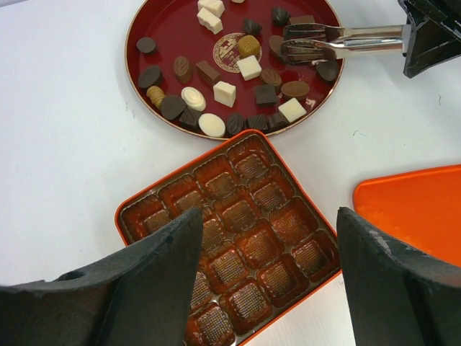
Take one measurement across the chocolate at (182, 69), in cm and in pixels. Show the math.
True size ≈ 3.6 cm
Edge pixels: (177, 57), (187, 81)
Apparent size = √((187 − 177)² + (81 − 57)²) = 26 px
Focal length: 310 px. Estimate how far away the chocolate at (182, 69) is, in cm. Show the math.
Depth = focal length × true size / apparent size = 310 × 3.6 / 26 = 42.9 cm
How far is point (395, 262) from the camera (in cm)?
8.2
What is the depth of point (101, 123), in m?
0.411
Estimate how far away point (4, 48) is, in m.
0.446
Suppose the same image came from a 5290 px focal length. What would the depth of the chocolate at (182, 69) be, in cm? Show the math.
Depth = focal length × true size / apparent size = 5290 × 3.6 / 26 = 732.5 cm
